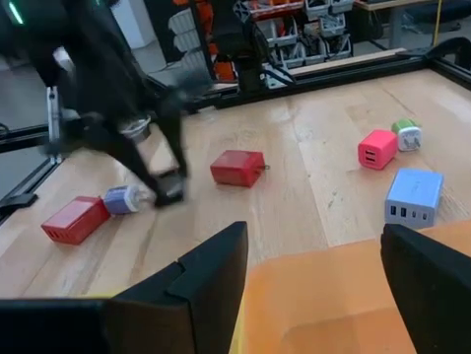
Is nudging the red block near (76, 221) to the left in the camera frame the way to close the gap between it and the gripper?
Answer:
No
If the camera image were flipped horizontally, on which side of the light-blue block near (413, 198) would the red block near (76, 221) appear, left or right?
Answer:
Right
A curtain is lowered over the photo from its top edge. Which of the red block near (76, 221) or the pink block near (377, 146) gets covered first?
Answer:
The pink block
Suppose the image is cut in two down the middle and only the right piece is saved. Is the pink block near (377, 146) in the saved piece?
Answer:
Yes
